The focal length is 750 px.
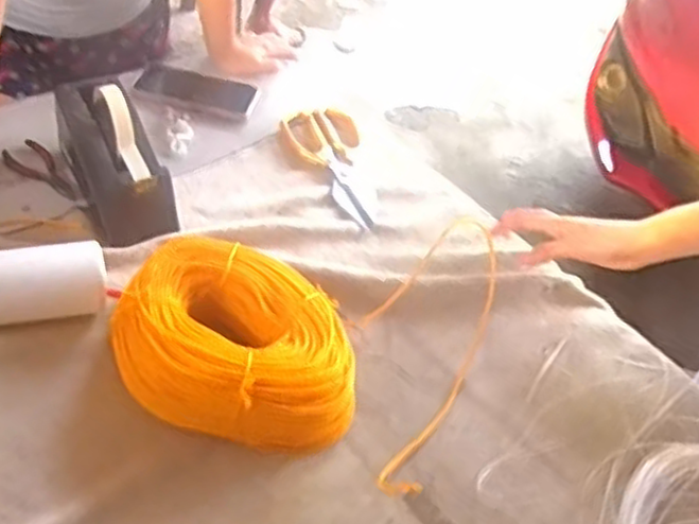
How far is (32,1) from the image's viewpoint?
865 millimetres

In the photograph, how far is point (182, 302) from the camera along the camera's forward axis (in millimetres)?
667

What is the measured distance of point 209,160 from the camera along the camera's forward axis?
0.92 metres

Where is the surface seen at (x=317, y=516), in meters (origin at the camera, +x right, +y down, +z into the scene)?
(-0.029, 0.203, 0.608)

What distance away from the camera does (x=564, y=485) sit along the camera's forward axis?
2.222 ft

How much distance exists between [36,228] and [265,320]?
0.969 feet

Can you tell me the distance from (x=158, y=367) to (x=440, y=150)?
1.99 metres

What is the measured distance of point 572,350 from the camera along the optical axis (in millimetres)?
787

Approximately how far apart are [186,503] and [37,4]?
2.087 feet

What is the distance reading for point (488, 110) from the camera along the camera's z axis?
2.73m

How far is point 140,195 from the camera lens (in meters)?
0.73

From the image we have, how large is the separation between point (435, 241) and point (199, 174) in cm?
28.5

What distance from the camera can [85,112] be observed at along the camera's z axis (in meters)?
0.81

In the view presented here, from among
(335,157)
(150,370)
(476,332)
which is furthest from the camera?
(335,157)

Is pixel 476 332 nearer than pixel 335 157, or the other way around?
pixel 476 332

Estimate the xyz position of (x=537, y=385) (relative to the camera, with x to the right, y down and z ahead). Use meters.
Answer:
(0.168, 0.115, 0.747)

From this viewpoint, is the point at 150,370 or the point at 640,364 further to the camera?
the point at 640,364

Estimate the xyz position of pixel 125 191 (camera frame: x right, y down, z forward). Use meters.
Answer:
(-0.226, -0.071, 0.728)

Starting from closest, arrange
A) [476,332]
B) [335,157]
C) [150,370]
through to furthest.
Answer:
[150,370]
[476,332]
[335,157]

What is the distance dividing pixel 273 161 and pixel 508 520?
487mm

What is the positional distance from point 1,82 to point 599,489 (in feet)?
2.73

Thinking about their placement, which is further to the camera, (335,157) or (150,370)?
(335,157)

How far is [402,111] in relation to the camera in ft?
8.37
